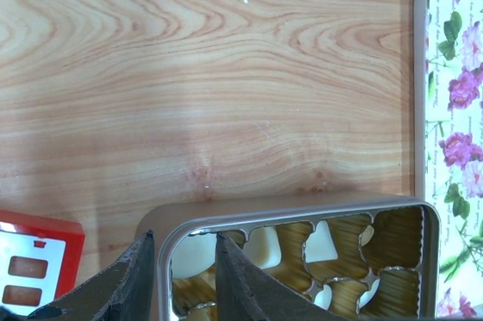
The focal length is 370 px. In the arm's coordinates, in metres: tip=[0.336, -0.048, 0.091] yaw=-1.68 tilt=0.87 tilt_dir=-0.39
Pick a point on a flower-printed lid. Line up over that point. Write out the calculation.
Flower-printed lid: at (481, 95)
Where the gripper would land: (145, 219)
Offset right in the image: about 0.284 m
Offset up in the image: about 0.097 m
Image right, in the arm's axes = (cos(yaw), sin(yaw)) = (cos(-1.68), sin(-1.68)) = (-0.109, -0.994)
Image up, in the arm's axes = (-sin(yaw), cos(yaw)) = (0.994, -0.109)
Move = offset right * image right + offset up * image up = 0.284 * (-0.109, -0.994) + 0.097 * (0.994, -0.109) = (0.065, -0.293) m
New position = tip + move = (0.336, -0.048) + (0.065, -0.293) = (0.401, -0.341) m
Distance to move = sqrt(0.065^2 + (-0.293)^2) = 0.300 m
Already lined up (within 0.02 m)? 0.300 >= 0.02, so no
